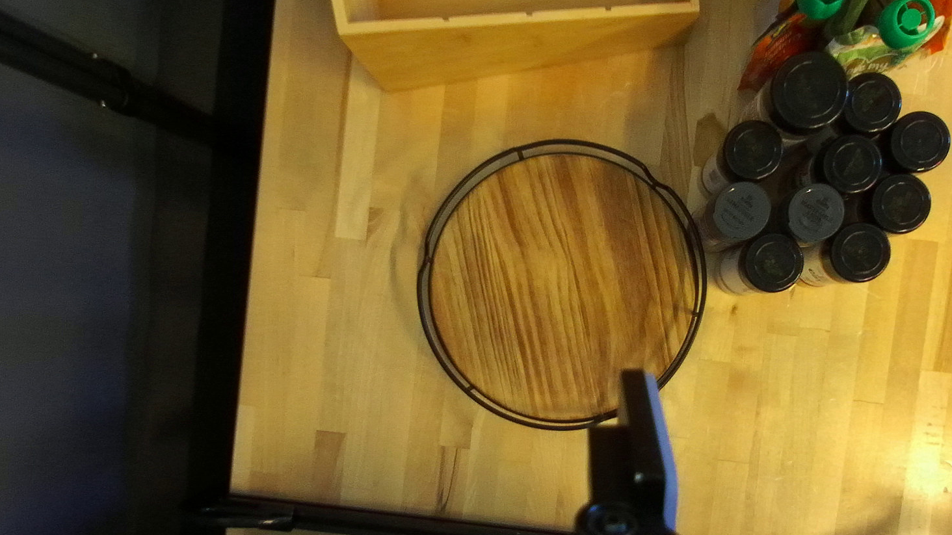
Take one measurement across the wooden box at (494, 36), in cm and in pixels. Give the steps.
Physical size ≈ 27.4 cm
Edges: (341, 36), (683, 36)
Size in the image = 683 - 341 = 342 px
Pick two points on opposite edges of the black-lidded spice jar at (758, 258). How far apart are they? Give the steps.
Physical size ≈ 3.9 cm
Edges: (757, 238), (760, 292)
Size in the image = √((760 - 757)² + (292 - 238)²) = 54 px
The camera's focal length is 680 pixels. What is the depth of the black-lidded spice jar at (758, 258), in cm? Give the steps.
Depth = focal length · physical size / size in the image = 680 · 3.9 / 54 = 49.1 cm
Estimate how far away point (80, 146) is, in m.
0.606
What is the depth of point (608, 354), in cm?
58.8
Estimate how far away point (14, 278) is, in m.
0.548
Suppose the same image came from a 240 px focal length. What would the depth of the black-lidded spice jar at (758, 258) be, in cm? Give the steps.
Depth = focal length · physical size / size in the image = 240 · 3.9 / 54 = 17.3 cm
